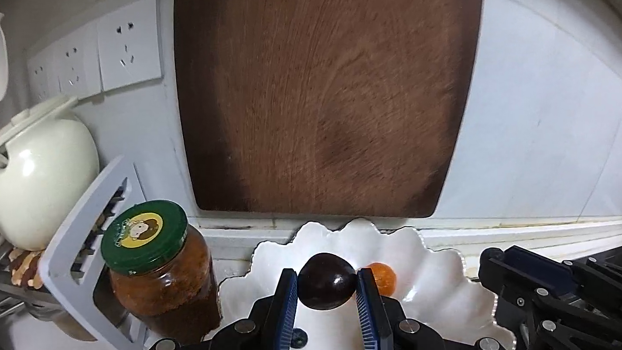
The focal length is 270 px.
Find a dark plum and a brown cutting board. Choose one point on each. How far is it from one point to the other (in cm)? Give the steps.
Dark plum: at (326, 282), depth ≈ 11.8 cm
Brown cutting board: at (329, 60), depth ≈ 19.3 cm
Difference across the image ≈ 15.2 cm
Depth difference = 19.3 − 11.8 = 7.5 cm
Distance = √(difference across the image² + depth difference²) = √(15.2² + 7.5²) = 16.9 cm
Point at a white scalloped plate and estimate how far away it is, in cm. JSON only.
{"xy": [443, 295], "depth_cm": 28.1}
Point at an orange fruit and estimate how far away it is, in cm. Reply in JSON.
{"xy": [384, 278], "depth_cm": 28.4}
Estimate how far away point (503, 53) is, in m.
0.206
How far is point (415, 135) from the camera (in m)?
0.234
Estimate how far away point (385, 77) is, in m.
0.203
